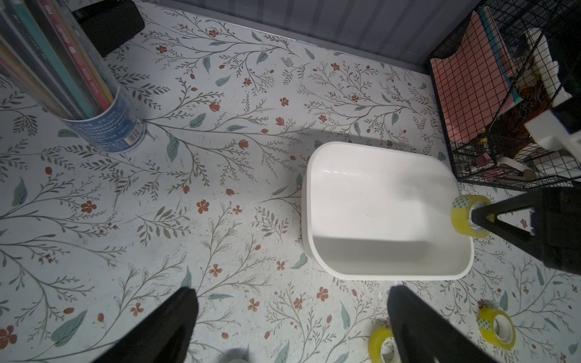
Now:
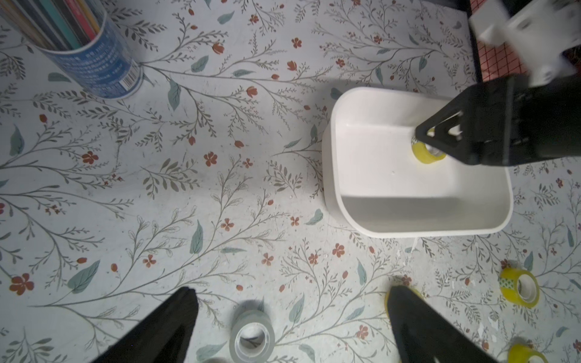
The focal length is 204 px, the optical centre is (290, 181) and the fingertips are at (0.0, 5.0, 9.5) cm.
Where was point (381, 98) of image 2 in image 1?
[352, 151]
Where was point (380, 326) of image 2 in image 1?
out of view
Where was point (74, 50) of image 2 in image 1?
[89, 118]
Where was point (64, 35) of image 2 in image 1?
[82, 108]
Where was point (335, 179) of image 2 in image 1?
[308, 224]
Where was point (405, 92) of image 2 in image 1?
[373, 146]
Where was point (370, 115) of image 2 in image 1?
[347, 165]
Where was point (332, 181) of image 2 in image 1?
[306, 225]
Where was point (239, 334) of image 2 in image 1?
out of view
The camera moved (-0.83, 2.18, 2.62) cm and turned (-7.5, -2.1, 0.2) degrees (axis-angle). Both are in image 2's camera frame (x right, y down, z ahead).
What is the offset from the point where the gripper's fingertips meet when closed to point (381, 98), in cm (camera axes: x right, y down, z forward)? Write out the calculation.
In image 1: (352, 151)
Lens distortion: small, but non-square pixels can throw off triangulation
Depth ≈ 25.7 cm
Right of the camera ≈ 11.5 cm
Down from the camera ≈ -9.8 cm
Offset = (right, down, depth) - fingertips = (11.5, -9.8, 25.7) - (0.0, 5.0, 9.5) = (11.5, -14.8, 16.2) cm
Would closing now pinch that exact spot? no
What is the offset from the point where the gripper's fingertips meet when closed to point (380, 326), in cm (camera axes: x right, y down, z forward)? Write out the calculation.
In image 1: out of view, so can't triangulate
Depth ≈ 26.0 cm
Right of the camera ≈ 11.5 cm
Down from the camera ≈ 17.3 cm
Offset = (right, down, depth) - fingertips = (11.5, 17.3, 26.0) - (0.0, 5.0, 9.5) = (11.5, 12.3, 16.5) cm
Would closing now pinch that exact spot? no
